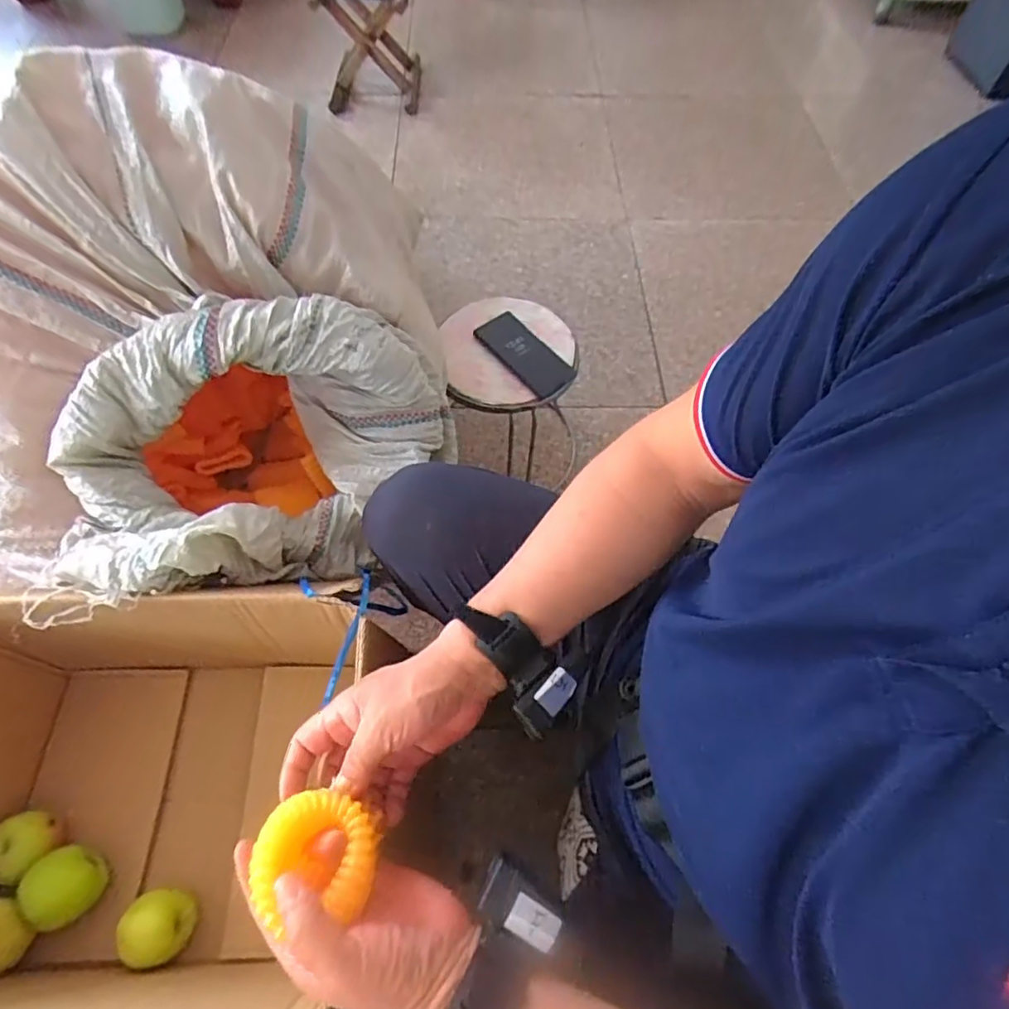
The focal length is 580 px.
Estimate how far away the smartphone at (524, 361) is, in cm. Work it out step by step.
Opposite edges: (492, 319), (564, 390)
True size across the line of sight ≈ 15.4 cm
Apparent size = √((564 − 492)² + (390 − 319)²) = 101 px
Depth = focal length × true size ÷ apparent size = 580 × 15.4 ÷ 101 = 88.4 cm
